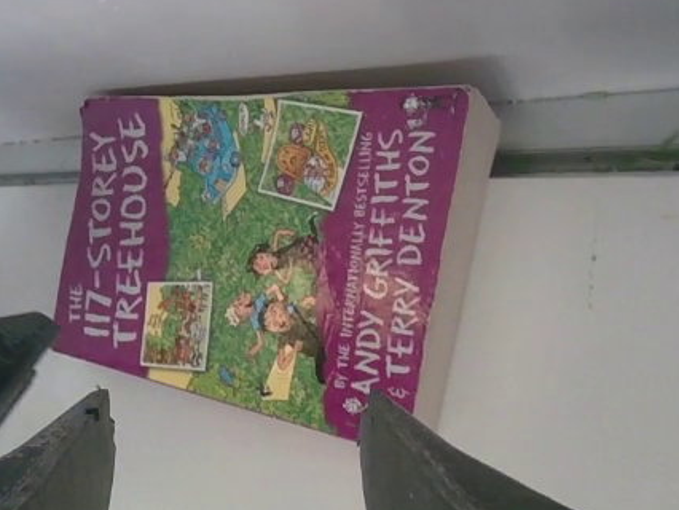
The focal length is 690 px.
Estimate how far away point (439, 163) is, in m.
0.24
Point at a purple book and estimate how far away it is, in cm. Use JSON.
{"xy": [274, 225], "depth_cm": 27.8}
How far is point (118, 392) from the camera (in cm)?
35.3
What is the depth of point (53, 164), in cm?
41.9
